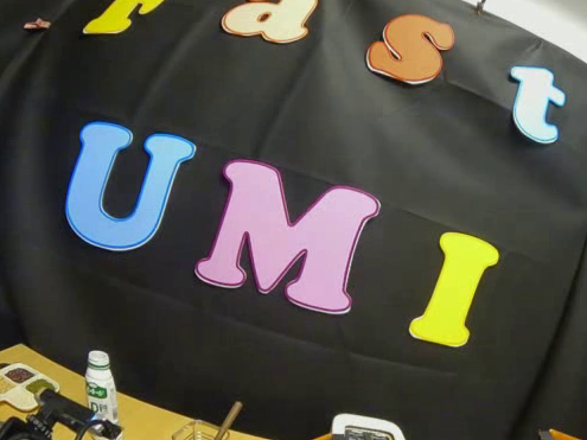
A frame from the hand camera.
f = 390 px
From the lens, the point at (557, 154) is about 0.894 metres away.
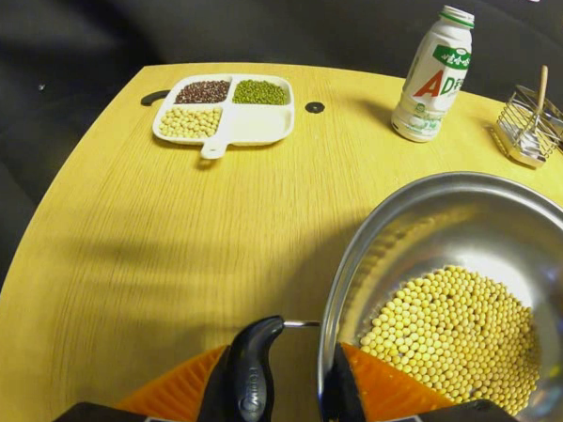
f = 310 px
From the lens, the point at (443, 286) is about 0.216 metres away.
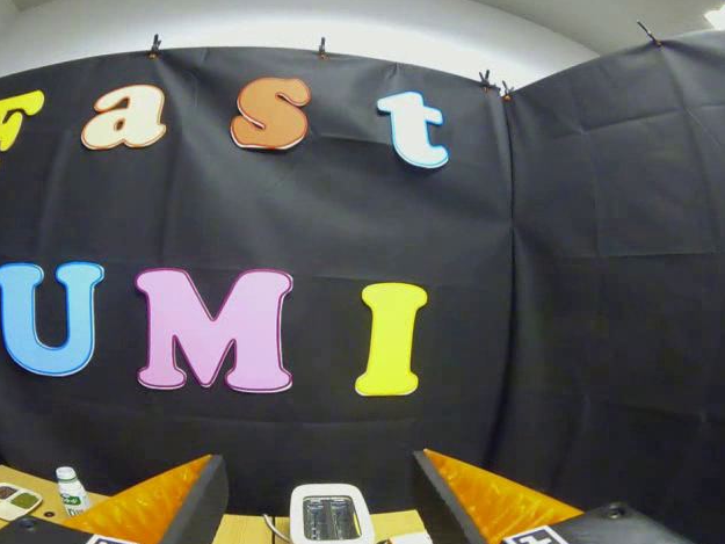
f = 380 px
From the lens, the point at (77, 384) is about 0.685 metres away.
